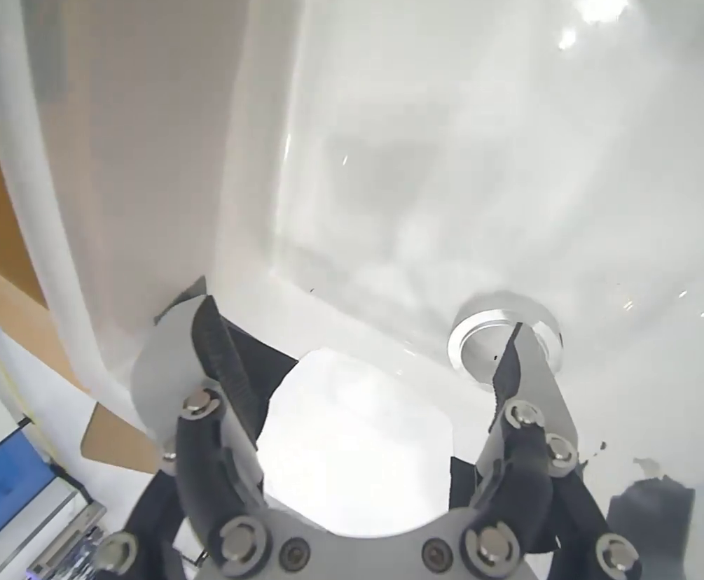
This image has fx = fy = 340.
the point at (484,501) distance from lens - 64 millimetres
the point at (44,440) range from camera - 3513 millimetres
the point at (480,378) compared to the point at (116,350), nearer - the point at (116,350)
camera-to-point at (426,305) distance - 167 millimetres
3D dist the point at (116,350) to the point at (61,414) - 3799 millimetres
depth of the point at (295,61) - 136 millimetres
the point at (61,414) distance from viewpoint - 2819 millimetres
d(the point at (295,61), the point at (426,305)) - 118 millimetres
